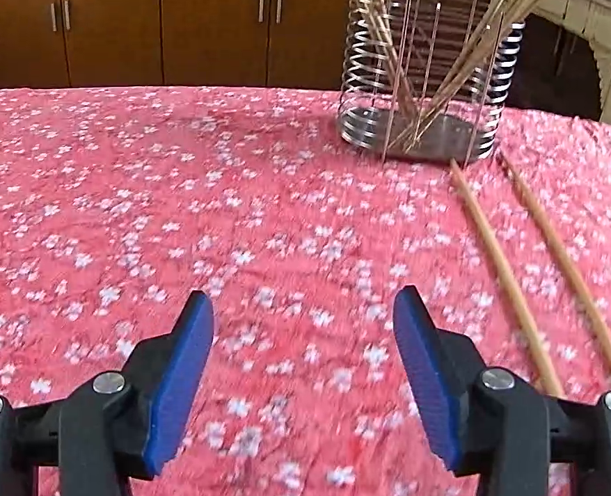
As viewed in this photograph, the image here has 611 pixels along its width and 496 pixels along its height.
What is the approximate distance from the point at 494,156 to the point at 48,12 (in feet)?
5.05

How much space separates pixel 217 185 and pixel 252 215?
43mm

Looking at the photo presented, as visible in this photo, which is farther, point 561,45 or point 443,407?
point 561,45

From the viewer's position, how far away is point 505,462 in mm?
57

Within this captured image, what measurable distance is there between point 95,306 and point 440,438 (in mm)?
194

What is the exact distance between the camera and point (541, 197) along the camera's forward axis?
0.33 m

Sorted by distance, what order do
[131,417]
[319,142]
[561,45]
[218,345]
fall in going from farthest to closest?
[561,45], [319,142], [218,345], [131,417]

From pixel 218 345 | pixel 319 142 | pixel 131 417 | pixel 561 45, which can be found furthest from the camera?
pixel 561 45

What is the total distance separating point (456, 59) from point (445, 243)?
162mm

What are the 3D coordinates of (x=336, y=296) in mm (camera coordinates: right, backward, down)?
(17, -235, 27)

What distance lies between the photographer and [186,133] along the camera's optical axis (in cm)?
36.1

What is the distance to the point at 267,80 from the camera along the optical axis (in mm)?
1448

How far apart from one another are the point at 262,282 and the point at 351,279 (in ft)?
0.17

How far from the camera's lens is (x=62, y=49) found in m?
1.26

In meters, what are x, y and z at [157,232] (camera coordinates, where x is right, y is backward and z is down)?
(-0.094, -0.262, -0.009)

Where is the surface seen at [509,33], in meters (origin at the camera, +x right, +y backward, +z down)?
(0.173, -0.298, -0.175)

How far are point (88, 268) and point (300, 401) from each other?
0.14 meters

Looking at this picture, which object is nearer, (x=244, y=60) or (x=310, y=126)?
(x=310, y=126)

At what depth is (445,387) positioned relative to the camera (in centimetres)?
8.0

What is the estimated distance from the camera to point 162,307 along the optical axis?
218 mm

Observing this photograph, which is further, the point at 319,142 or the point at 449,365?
the point at 319,142

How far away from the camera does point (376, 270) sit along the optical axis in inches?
9.92

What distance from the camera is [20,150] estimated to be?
0.32 metres
